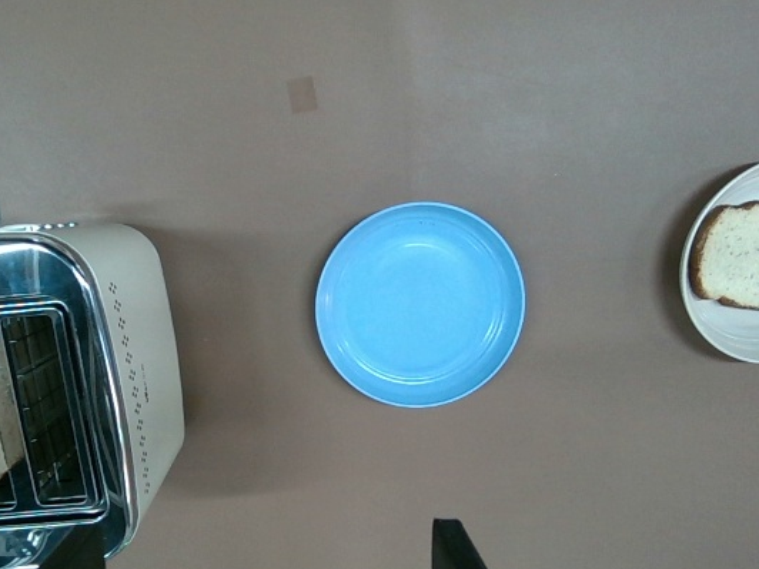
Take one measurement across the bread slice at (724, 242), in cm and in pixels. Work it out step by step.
True size ≈ 9.4 cm
Edge pixels: (724, 206), (724, 304)
Size in pixels = 304 - 206 = 98 px
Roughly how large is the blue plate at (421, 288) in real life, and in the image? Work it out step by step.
True size ≈ 20.0 cm
Edge pixels: (316, 305), (524, 305)
Size in pixels = 524 - 316 = 208 px
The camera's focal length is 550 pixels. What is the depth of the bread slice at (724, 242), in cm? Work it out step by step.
Depth = focal length × true size / size in pixels = 550 × 9.4 / 98 = 52.8 cm
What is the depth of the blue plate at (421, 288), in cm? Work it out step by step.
Depth = focal length × true size / size in pixels = 550 × 20.0 / 208 = 52.9 cm
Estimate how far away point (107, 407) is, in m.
0.382
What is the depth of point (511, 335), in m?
0.537
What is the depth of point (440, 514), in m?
0.597
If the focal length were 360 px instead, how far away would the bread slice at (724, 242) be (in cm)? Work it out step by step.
Depth = focal length × true size / size in pixels = 360 × 9.4 / 98 = 34.5 cm
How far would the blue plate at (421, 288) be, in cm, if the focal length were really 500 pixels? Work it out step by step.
Depth = focal length × true size / size in pixels = 500 × 20.0 / 208 = 48.1 cm
